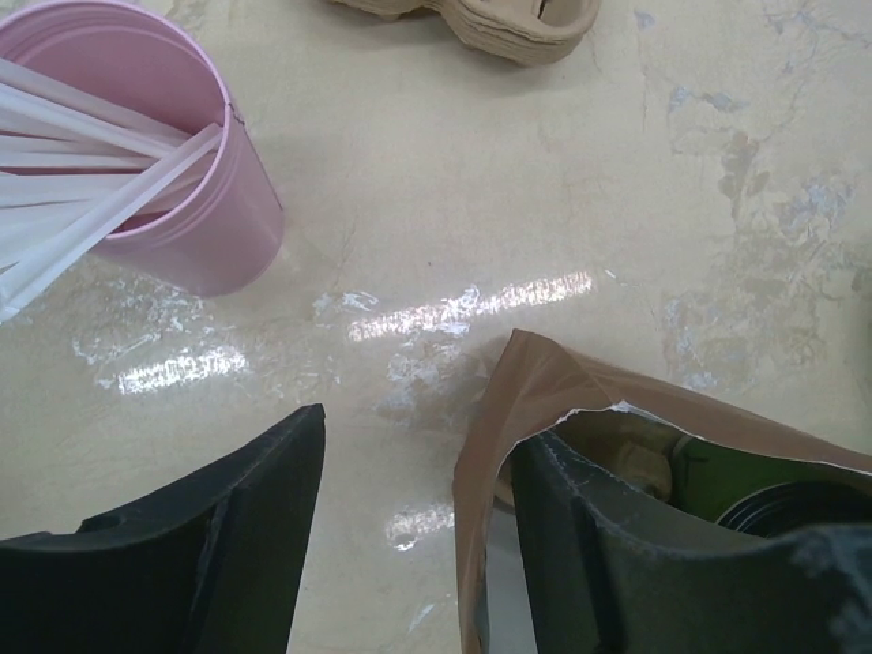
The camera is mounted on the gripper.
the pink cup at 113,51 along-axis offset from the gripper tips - 0.185 m
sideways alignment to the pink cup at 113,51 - Left by 0.148 m
